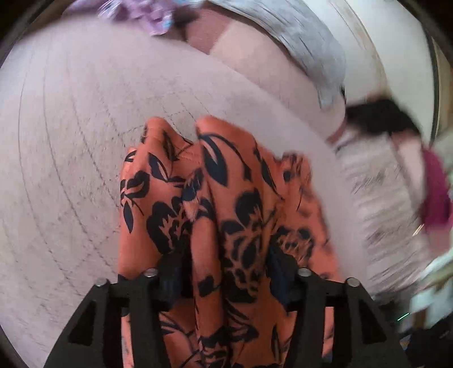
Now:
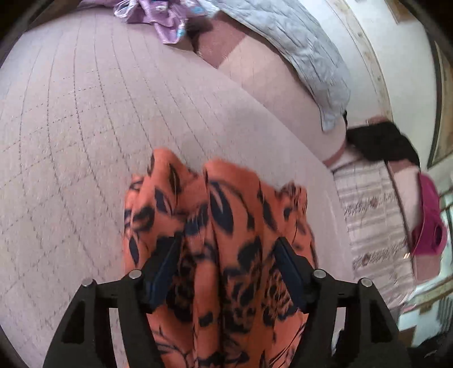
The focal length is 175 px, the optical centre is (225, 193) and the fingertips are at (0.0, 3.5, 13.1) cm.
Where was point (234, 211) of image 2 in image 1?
[228, 160]
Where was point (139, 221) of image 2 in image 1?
[133, 187]
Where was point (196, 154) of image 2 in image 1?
[192, 129]
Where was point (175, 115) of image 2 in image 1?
[170, 96]
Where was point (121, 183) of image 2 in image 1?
[117, 159]
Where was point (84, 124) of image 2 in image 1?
[80, 109]
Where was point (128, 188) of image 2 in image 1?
[123, 161]
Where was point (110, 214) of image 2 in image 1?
[107, 188]
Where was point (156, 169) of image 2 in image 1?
[150, 136]
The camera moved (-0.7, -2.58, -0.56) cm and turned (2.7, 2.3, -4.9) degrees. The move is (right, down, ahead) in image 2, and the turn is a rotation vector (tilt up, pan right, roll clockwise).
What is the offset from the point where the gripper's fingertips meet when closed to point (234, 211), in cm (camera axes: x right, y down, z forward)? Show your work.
Match in image 1: (228, 160)
Lens distortion: small
With the camera's turn undone = (228, 160) rotated by (-2.7, -2.3, 4.9) degrees = (223, 169)
Parallax in y = 169 − 211 = -42 px
Pixels from centre = 169 − 193 = -24 px
Depth = (focal length × move down − pixels from centre × move ahead) ÷ parallax = (175 × (-2.58) − (-24) × (-0.56)) ÷ (-42) = (-451.5 − 13.44) ÷ (-42) = -464.94 ÷ (-42) = 11.1 cm
Right of the camera = (x − centre x) × depth ÷ focal length = (234 − 225) × 11.1 ÷ 175 = 0.6 cm
Down from the camera = (y − centre y) × depth ÷ focal length = (211 − 193) × 11.1 ÷ 175 = 1.1 cm
From the fingertips = (right, down, depth) − fingertips = (0.6, 1.1, 11.1) − (0.0, 3.5, 13.1) = (0.6, -2.4, -2.0) cm
Would closing now pinch that exact spot? no
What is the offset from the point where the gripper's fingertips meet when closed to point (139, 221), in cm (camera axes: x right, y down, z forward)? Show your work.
Match in image 1: (133, 187)
Lens distortion: too large to triangulate
Depth by eye ≈ 11.2 cm
Right of the camera ≈ -6.1 cm
Down from the camera ≈ 2.0 cm
From the fingertips = (right, down, depth) − fingertips = (-6.1, 2.0, 11.2) − (0.0, 3.5, 13.1) = (-6.1, -1.5, -1.9) cm
Would closing now pinch that exact spot? no
